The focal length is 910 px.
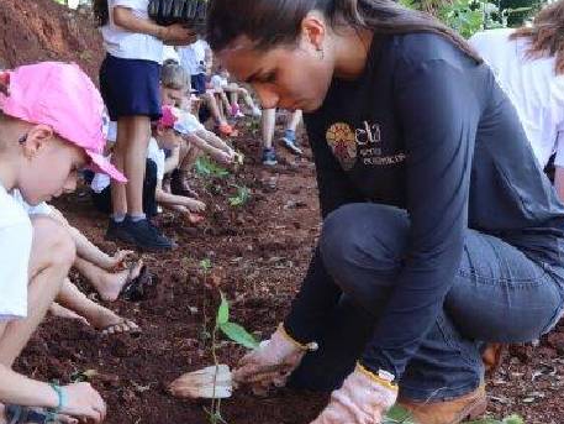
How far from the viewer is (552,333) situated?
302 cm

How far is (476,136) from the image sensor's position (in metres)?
2.09

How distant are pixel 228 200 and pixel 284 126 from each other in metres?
3.49

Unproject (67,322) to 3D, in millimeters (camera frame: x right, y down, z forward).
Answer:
(-695, 355, 2916)

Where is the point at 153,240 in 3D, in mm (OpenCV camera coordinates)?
(-617, 136, 4349)

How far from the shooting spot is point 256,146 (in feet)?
27.0

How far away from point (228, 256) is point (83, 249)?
1.22 metres

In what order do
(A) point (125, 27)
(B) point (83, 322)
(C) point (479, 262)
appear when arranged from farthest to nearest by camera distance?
(A) point (125, 27), (B) point (83, 322), (C) point (479, 262)

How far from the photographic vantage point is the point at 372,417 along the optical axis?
1913 millimetres

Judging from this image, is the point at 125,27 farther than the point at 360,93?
Yes

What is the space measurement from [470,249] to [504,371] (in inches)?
30.3

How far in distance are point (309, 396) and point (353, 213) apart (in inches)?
23.3

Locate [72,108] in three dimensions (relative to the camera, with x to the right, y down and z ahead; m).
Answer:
(-0.44, -0.22, 1.88)

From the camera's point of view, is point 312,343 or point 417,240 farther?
point 312,343

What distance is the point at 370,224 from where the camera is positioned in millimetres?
2080

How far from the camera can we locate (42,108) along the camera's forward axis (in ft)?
6.03

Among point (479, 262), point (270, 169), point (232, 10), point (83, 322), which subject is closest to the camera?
point (232, 10)

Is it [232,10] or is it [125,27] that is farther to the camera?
[125,27]

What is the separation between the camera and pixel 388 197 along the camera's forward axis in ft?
7.27

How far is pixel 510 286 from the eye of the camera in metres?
2.17

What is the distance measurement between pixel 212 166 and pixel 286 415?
15.1 ft

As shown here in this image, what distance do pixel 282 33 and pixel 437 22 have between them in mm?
390

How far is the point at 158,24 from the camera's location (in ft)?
13.9
